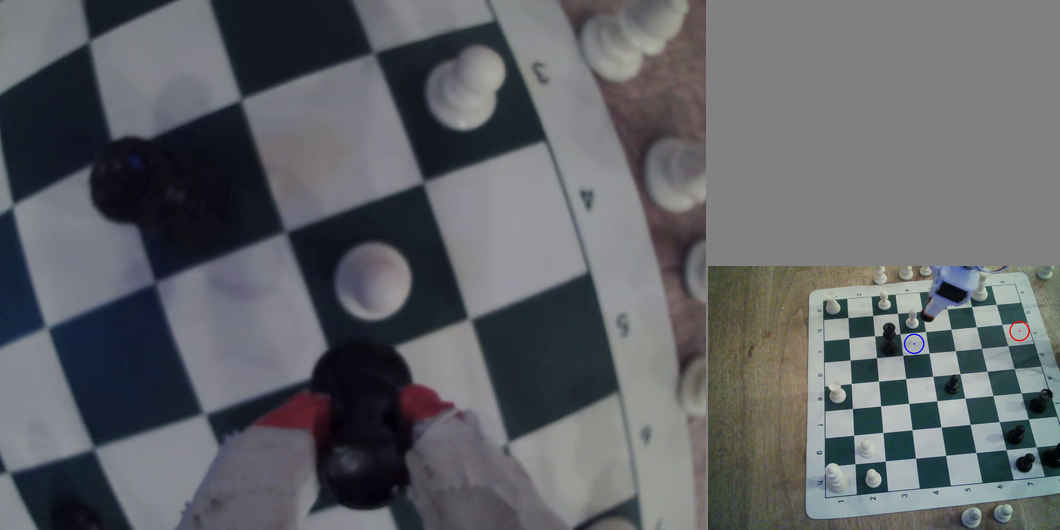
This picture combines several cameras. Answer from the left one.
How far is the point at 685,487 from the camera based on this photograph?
0.522ft

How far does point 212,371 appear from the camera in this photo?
153 millimetres

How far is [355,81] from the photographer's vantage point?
6.02 inches

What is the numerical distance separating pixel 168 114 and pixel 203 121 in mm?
10

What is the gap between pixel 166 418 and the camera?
153 mm

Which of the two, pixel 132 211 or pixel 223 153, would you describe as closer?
pixel 132 211

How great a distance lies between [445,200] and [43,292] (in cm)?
11.3

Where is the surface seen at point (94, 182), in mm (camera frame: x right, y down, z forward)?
(-47, -15, 101)

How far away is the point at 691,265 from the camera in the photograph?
15.4cm

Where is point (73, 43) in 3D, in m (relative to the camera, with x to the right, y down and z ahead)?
(-0.082, -0.066, 0.149)

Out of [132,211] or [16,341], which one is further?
[16,341]

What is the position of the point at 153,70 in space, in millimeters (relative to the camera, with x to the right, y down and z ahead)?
(-55, -54, 151)

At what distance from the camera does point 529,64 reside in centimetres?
15.5

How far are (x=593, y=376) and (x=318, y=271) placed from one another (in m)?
0.082

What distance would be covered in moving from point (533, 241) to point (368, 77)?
61 millimetres

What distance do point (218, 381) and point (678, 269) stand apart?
0.448 ft

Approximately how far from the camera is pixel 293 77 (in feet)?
0.499

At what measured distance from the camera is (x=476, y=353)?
155 millimetres

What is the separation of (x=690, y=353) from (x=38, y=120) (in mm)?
209

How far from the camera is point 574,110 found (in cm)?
15.5

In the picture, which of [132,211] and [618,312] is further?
[618,312]
